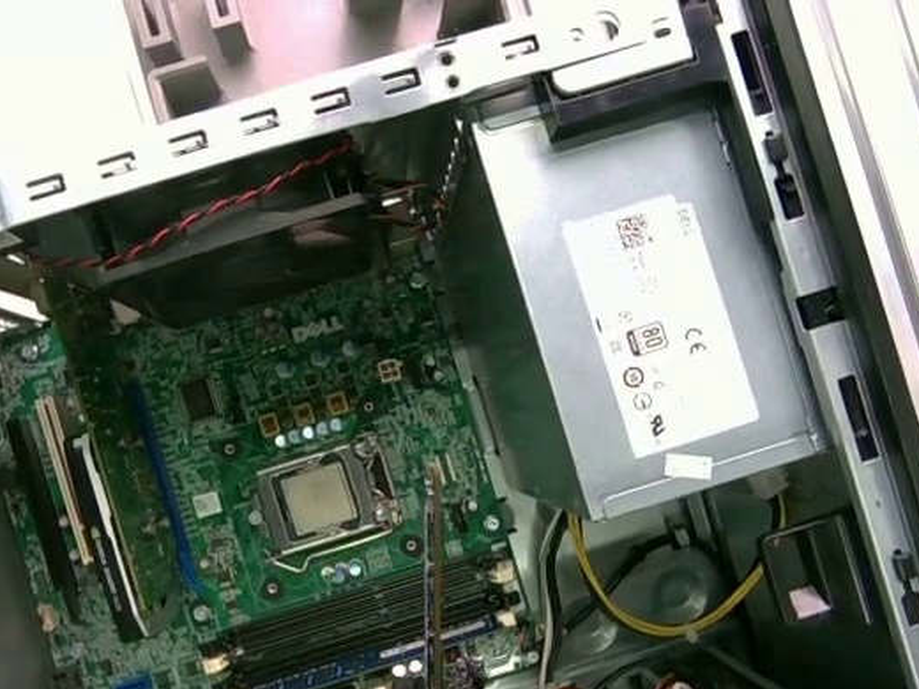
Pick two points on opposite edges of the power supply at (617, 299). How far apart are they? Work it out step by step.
Physical size: about 11.8 cm
Endpoints: (570, 142), (677, 496)
Size in pixels = sqrt((677 - 570)^2 + (496 - 142)^2) = 370 px
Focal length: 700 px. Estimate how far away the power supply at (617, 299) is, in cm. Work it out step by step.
Distance = focal length * physical size / size in pixels = 700 * 11.8 / 370 = 22.3 cm
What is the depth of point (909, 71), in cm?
20.4
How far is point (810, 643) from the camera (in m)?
0.287
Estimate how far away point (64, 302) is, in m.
0.305
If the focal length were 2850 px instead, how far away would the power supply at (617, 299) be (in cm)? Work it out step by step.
Distance = focal length * physical size / size in pixels = 2850 * 11.8 / 370 = 90.9 cm
